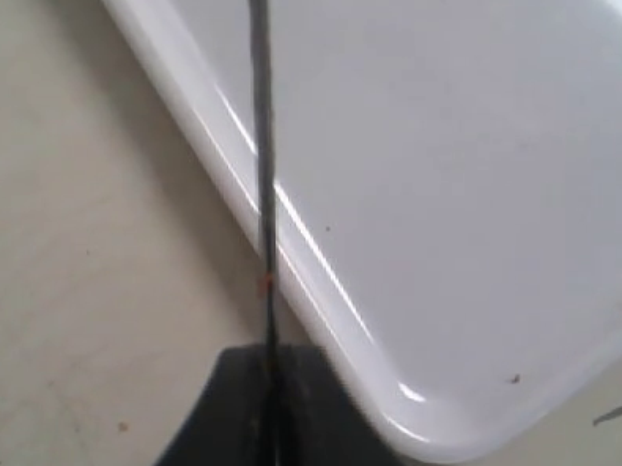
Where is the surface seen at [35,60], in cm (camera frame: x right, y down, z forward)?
(-8.1, -5.0, 22.1)

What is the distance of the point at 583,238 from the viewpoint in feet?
0.842

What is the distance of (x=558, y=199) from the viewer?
0.839ft

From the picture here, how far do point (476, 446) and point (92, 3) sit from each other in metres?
0.174

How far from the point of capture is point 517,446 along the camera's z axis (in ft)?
0.813

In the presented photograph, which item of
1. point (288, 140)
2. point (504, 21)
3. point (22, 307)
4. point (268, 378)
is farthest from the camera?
point (504, 21)

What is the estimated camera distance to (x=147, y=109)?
8.97 inches

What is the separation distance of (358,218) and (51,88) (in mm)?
100

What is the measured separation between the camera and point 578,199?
25.8cm

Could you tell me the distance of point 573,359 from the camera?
252 mm

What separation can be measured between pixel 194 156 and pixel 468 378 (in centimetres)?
10.7

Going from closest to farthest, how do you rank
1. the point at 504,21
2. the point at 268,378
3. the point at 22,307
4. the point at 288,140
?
the point at 268,378
the point at 22,307
the point at 288,140
the point at 504,21

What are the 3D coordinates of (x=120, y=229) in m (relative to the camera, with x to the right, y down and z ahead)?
(-0.056, -0.001, 0.223)

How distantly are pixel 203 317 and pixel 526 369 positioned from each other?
0.333 ft

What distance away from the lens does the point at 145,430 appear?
8.68 inches

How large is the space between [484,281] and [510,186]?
1.25 inches

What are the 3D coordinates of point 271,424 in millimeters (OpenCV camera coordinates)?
(-5, 26, 106)

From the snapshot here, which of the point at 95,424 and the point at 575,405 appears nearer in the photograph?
the point at 95,424

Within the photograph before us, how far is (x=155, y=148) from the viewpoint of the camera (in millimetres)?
227

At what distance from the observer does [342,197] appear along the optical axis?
0.239 metres

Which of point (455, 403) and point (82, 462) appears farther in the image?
point (455, 403)

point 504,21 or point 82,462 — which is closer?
point 82,462

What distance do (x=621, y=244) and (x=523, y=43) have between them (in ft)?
0.238
